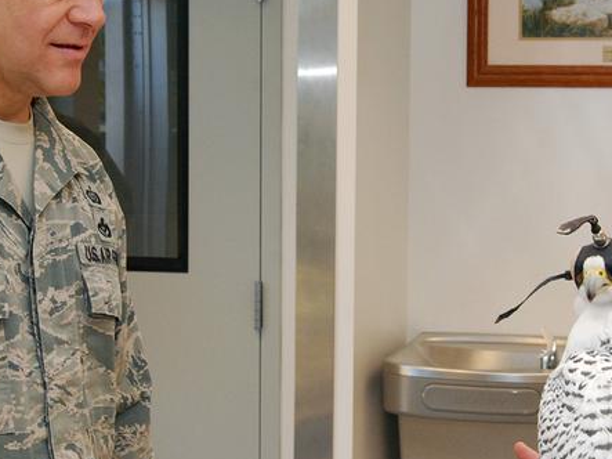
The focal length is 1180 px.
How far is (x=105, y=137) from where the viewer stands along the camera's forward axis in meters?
3.06

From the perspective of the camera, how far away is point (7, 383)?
1.33 meters

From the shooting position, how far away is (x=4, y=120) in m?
1.47

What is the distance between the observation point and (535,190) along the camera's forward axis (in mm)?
2864

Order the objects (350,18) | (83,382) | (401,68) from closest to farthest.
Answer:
1. (83,382)
2. (350,18)
3. (401,68)

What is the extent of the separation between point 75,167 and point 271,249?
1.49m

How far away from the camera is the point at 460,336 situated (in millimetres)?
2813

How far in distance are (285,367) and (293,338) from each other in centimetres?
45

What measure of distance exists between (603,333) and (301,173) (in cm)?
127

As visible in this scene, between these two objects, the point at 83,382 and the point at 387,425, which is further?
the point at 387,425

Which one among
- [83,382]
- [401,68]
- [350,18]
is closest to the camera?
[83,382]

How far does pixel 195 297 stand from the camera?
9.92 feet

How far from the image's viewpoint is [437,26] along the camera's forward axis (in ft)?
9.52

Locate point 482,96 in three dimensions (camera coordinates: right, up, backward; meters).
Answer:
(0.43, 0.33, -2.89)

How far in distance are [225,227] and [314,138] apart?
2.21ft

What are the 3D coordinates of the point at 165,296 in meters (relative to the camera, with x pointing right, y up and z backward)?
(-0.36, -0.17, -3.04)

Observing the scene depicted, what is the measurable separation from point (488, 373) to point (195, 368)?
35.4 inches

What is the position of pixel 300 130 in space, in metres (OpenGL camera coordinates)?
(-0.01, 0.20, -2.40)

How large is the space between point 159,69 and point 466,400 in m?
1.20

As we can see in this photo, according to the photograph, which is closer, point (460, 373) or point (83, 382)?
point (83, 382)

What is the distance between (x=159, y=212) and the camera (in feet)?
9.97

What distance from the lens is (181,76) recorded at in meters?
3.01

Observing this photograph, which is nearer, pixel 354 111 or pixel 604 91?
pixel 354 111
